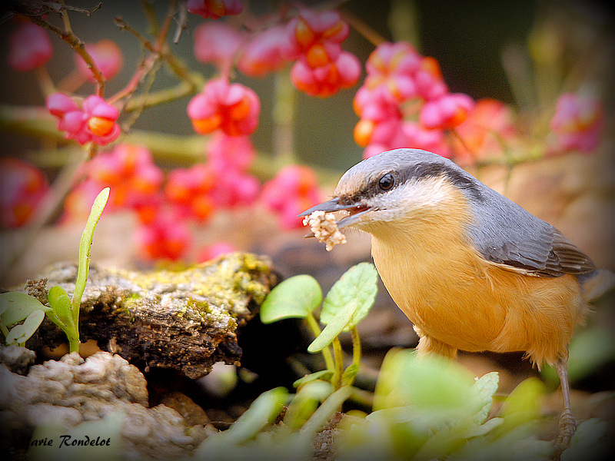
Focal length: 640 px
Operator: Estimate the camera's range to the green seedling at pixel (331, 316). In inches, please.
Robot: About 6.4 inches
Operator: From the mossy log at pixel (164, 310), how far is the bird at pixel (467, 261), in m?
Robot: About 0.074 metres
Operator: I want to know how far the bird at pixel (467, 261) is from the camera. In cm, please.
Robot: About 15.5 centimetres
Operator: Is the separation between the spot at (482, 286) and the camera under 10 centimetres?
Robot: No
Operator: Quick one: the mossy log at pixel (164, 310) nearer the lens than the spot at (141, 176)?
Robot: Yes
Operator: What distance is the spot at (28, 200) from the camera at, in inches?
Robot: About 8.4 inches
